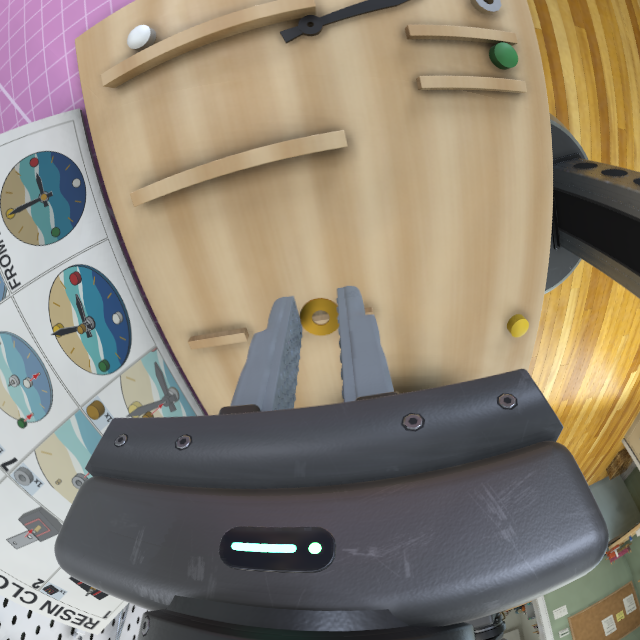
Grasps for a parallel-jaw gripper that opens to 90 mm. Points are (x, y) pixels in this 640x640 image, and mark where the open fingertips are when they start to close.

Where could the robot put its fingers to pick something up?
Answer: [[225, 140], [237, 189]]

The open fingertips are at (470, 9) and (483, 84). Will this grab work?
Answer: No

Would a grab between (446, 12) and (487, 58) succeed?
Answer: No

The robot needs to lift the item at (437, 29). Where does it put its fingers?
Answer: [[462, 9], [471, 62]]

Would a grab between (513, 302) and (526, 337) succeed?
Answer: Yes

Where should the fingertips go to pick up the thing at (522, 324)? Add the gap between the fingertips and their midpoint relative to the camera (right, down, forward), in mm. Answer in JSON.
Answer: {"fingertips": [[499, 340], [532, 307]], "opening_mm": 40, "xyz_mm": [163, 3, 224]}

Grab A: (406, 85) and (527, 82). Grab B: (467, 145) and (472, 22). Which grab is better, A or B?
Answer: A

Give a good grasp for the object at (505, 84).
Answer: [[468, 62], [476, 106]]

